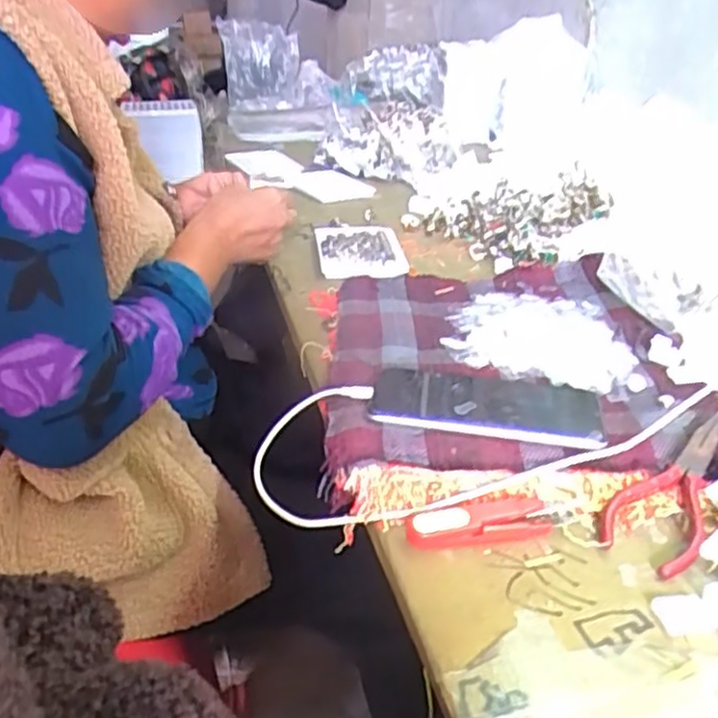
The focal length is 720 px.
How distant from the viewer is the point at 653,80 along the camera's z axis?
1.096 m

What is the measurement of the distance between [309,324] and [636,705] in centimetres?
42.8

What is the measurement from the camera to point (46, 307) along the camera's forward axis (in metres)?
0.506

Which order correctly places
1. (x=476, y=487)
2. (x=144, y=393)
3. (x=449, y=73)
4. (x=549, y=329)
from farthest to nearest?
(x=449, y=73)
(x=549, y=329)
(x=144, y=393)
(x=476, y=487)

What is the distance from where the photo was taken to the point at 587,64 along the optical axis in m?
1.209

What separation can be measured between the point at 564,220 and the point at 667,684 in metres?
0.602

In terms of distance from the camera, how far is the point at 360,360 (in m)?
0.575

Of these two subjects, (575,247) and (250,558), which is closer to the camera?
(250,558)

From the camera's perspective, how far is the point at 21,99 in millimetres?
506

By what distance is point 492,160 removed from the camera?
1.157 metres

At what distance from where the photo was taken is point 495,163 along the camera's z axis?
115.1 centimetres

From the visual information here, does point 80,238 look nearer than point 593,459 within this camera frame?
No

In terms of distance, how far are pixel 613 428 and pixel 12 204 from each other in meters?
0.437

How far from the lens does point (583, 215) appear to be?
846 mm

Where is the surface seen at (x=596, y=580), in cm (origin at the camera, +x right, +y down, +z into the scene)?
(13.3, 12.4, 40.2)

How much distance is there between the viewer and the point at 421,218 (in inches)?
36.26

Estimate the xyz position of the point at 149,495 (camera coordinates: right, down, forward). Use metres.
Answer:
(-0.185, 0.120, 0.635)

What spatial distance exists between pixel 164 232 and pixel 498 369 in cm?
30.9

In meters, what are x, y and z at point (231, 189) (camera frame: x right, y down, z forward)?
(-0.131, -0.175, 0.738)

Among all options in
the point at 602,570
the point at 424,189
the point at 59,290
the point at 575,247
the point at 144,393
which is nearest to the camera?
the point at 602,570

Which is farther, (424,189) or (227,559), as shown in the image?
(424,189)

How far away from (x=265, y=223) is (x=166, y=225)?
0.397 feet

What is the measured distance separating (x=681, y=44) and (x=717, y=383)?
2.294ft
